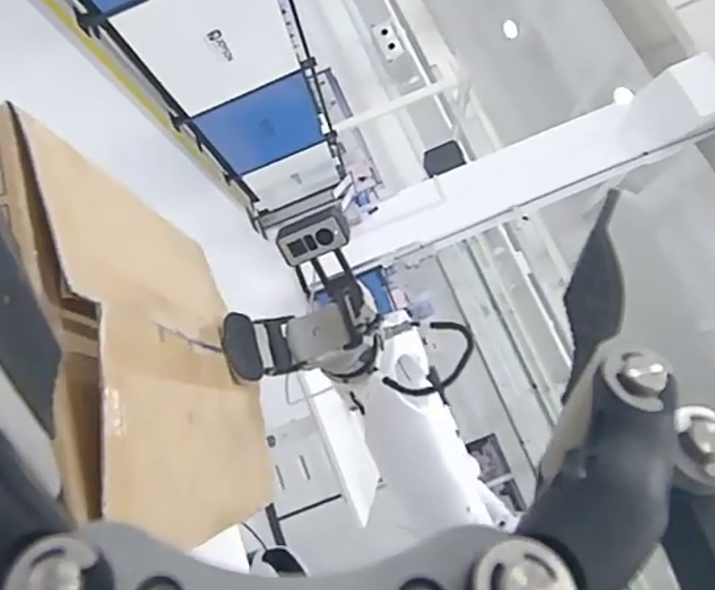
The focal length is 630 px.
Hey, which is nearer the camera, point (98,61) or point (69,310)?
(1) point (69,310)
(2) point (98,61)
1
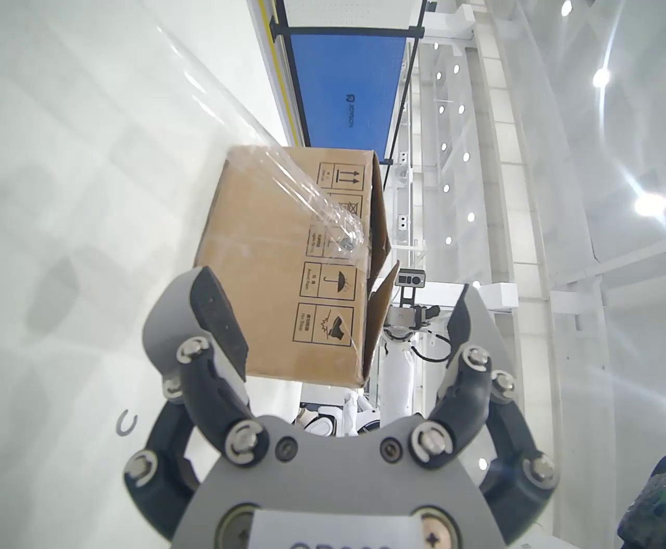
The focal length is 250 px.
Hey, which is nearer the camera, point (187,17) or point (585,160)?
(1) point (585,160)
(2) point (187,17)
2
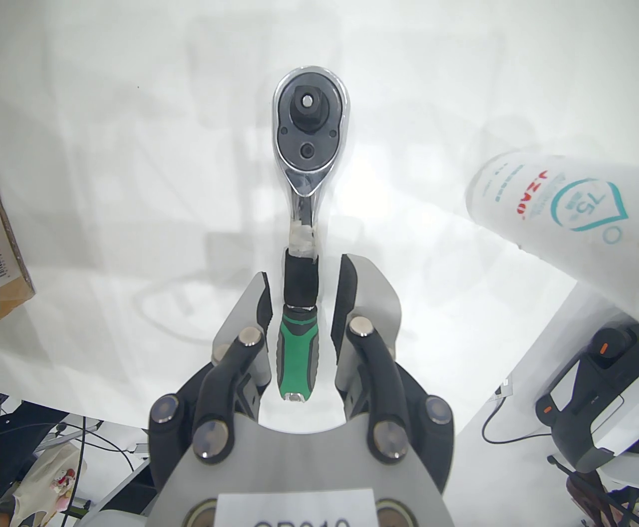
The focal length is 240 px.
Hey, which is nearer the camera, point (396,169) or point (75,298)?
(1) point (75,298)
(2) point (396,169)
2
